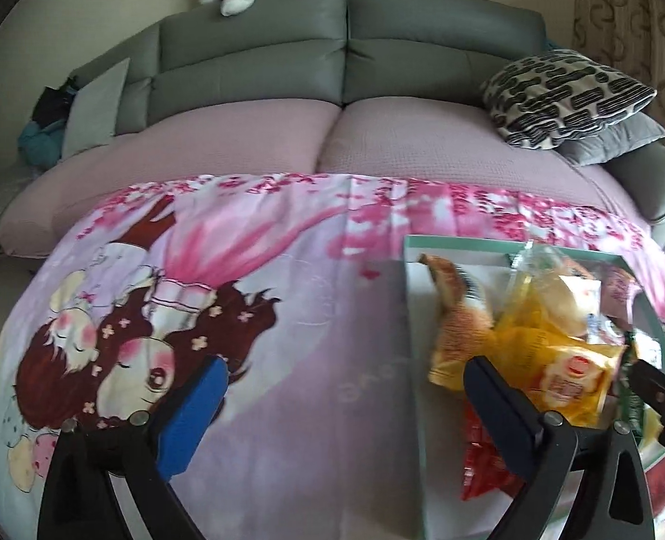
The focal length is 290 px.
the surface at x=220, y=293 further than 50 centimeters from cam No
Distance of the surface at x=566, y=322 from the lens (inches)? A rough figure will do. 6 inches
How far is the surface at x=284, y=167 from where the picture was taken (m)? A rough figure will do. 0.45 meters
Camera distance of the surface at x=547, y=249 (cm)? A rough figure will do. 17 centimeters
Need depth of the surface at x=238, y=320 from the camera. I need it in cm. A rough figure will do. 22 centimeters
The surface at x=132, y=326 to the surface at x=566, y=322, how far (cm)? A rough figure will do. 35 centimeters
